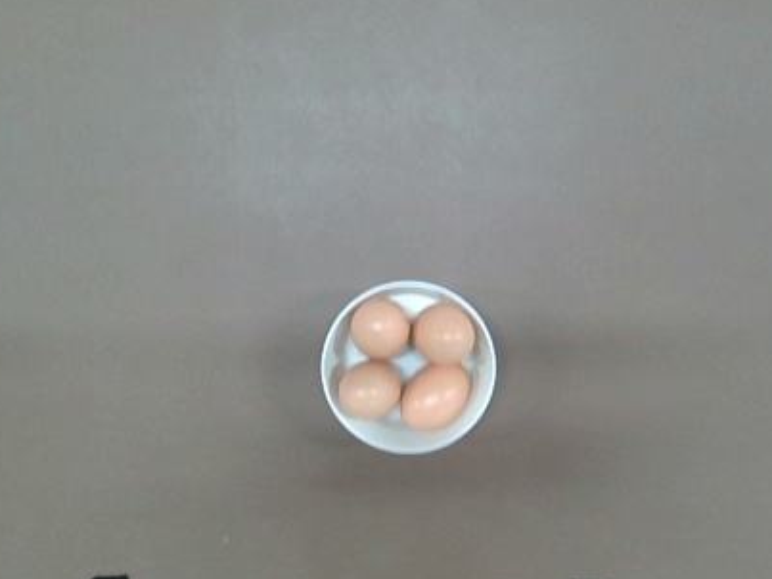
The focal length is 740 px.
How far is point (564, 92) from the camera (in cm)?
52.2
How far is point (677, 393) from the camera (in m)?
0.554
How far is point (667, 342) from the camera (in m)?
0.548
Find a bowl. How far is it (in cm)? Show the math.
Location: (386, 434)
Opposite edges: (320, 367), (495, 367)
Apparent span = 495 − 320 = 175 px
Physical span ≈ 12.0 cm
Distance from the camera = focal length × physical span ÷ apparent span = 740 × 12.0 ÷ 175 = 50.7 cm
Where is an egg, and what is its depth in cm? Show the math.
Location: (435, 395)
Opposite edges: (403, 397), (468, 397)
Apparent span = 468 − 403 = 65 px
Physical span ≈ 4.4 cm
Distance from the camera = focal length × physical span ÷ apparent span = 740 × 4.4 ÷ 65 = 50.1 cm
